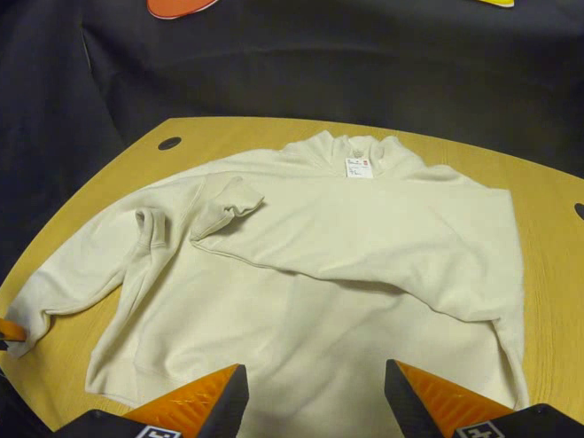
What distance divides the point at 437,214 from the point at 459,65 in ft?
1.11

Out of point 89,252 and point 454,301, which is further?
point 89,252

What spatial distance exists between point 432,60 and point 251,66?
37.9cm

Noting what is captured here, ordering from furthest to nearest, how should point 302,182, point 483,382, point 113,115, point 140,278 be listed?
point 113,115 > point 302,182 > point 140,278 > point 483,382

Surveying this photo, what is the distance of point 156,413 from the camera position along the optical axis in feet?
0.26

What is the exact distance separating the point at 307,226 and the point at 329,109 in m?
0.36

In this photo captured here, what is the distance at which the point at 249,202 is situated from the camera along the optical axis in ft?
1.20

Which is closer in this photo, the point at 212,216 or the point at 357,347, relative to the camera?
the point at 357,347

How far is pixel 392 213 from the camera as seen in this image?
1.115 feet

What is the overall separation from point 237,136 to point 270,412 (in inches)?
21.92

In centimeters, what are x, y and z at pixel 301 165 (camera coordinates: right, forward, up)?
(1.5, 44.9, 9.8)

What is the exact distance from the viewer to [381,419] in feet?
0.54

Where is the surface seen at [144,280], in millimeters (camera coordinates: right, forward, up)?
(-165, 277, -73)

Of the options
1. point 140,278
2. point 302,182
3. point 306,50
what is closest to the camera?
point 140,278

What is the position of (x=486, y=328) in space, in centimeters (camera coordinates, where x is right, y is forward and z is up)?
(19.2, 21.1, -12.0)

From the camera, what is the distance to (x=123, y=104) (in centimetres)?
73.5

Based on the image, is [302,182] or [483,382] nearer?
[483,382]

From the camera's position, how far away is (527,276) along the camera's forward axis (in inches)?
9.81

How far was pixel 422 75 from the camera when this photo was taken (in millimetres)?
428

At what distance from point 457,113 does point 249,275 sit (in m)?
0.50

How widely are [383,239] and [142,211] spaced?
28.7 centimetres

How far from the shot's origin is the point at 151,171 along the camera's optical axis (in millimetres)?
519

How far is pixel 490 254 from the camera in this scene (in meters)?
0.27
